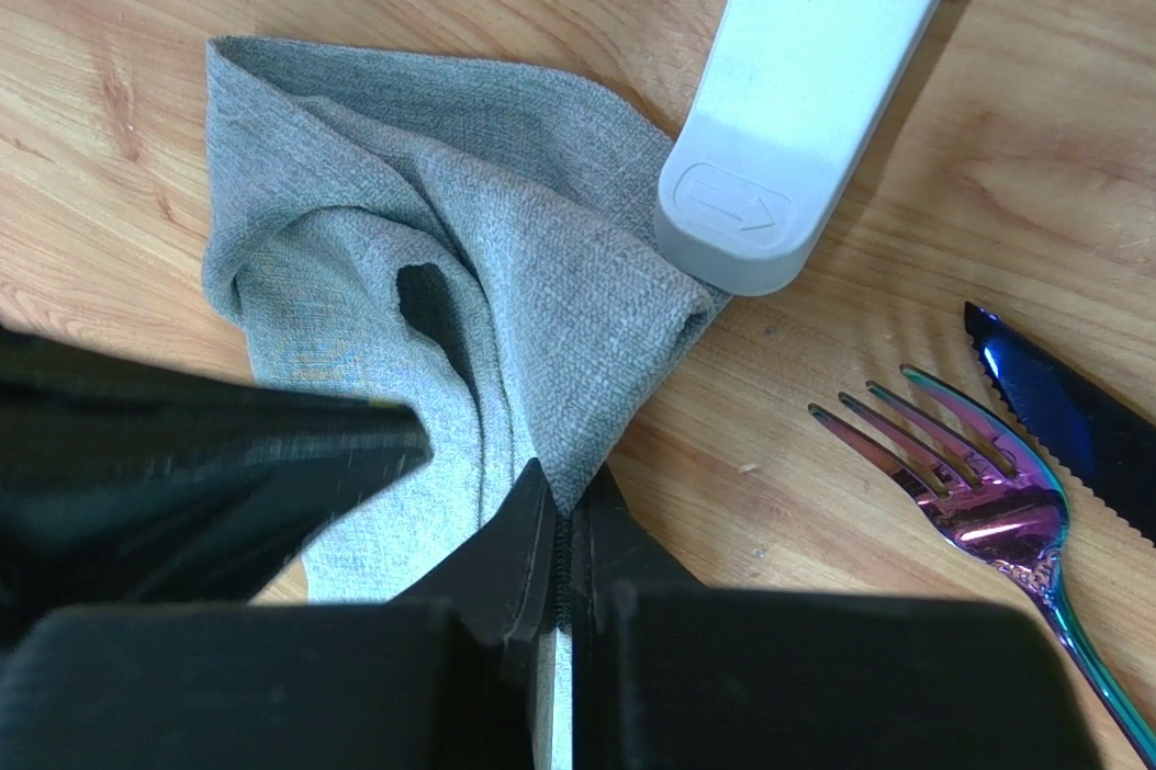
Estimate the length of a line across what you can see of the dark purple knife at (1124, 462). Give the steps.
True size: about 1.7 cm
Edge pixels: (1099, 495), (1154, 426)
Size in the image = sqrt((1154 - 1099)^2 + (495 - 426)^2) = 88 px
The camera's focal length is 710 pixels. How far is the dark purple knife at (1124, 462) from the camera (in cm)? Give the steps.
Distance = focal length * true size / size in the image = 710 * 1.7 / 88 = 13.7 cm
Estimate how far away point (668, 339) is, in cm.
10.5
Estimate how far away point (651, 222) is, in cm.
14.3
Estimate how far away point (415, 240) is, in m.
0.151
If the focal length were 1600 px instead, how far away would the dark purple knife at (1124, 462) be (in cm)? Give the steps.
Distance = focal length * true size / size in the image = 1600 * 1.7 / 88 = 30.9 cm
